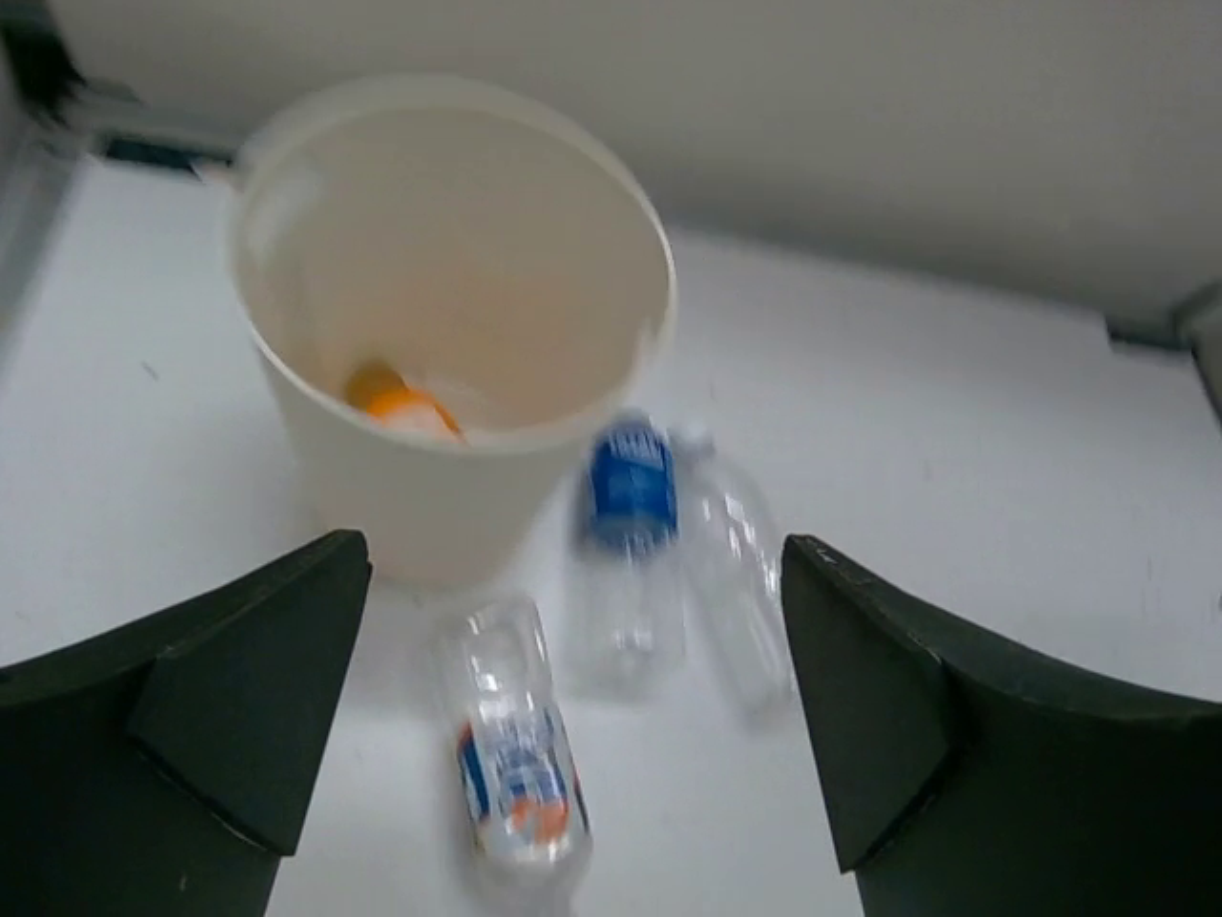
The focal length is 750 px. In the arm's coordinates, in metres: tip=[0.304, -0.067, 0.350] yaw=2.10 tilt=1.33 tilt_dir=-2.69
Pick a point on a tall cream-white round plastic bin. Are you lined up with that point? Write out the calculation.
Tall cream-white round plastic bin: pixel (434, 228)
Where the gripper would land, going straight down: (428, 723)
Gap right in the image ~ -0.031 m
Gap up in the image ~ 0.245 m
Image right, in the arm's axes = (cos(yaw), sin(yaw)) = (cos(2.10), sin(2.10)) = (-0.505, 0.863)
Image up, in the arm's axes = (-sin(yaw), cos(yaw)) = (-0.863, -0.505)
Move = gap right * image right + gap up * image up = -0.031 * (-0.505, 0.863) + 0.245 * (-0.863, -0.505) = (-0.196, -0.150) m
New position = tip + move = (0.304, -0.067) + (-0.196, -0.150) = (0.108, -0.217) m
Length of the move = sqrt((-0.196)**2 + (-0.150)**2) = 0.247 m
Lined up (within 0.02 m)? 0.247 >= 0.02, so no
